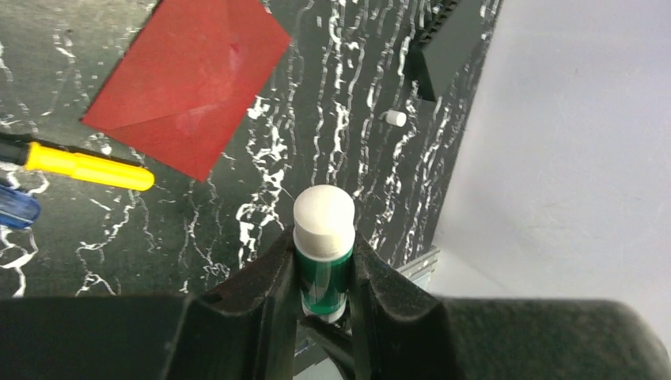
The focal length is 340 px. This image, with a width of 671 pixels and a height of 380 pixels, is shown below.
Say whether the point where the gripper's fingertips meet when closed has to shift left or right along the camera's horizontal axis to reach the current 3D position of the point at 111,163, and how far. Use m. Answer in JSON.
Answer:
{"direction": "left", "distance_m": 0.160}

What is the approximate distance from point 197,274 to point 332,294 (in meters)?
0.281

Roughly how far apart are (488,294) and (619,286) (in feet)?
0.804

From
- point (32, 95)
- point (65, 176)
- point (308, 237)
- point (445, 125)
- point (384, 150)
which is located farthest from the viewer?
point (445, 125)

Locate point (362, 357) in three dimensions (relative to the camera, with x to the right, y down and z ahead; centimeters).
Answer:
(0.8, 3.9, 8.2)

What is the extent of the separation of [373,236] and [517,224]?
1.097 feet

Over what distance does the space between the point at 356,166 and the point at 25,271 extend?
37.0cm

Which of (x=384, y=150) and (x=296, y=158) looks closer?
(x=296, y=158)

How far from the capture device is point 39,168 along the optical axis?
220 mm

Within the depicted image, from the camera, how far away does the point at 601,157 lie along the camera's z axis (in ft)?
1.969

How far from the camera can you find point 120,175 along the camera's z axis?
10.09 inches

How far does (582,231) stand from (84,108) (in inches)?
30.38

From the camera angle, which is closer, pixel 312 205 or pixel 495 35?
pixel 312 205

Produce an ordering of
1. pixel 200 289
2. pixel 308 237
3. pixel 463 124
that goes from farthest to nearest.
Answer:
pixel 463 124
pixel 200 289
pixel 308 237

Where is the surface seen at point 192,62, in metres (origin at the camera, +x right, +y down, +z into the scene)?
(-0.111, -0.106, 0.275)

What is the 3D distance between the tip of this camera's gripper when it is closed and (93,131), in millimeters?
206

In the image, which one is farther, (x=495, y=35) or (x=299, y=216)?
(x=495, y=35)

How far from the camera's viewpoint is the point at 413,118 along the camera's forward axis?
0.558 meters

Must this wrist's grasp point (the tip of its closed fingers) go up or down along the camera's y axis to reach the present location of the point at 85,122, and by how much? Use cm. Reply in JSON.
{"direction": "up", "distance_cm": 6.8}

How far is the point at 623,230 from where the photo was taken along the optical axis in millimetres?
594

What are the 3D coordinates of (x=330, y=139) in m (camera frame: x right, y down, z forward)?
(0.001, -0.067, 0.432)

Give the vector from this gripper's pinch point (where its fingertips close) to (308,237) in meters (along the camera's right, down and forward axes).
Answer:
(-0.004, -0.005, -0.053)

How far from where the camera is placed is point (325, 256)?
0.101 meters

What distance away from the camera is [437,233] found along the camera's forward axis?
820 millimetres

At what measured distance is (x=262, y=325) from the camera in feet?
0.230

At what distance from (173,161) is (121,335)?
0.290m

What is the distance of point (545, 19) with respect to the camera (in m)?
0.628
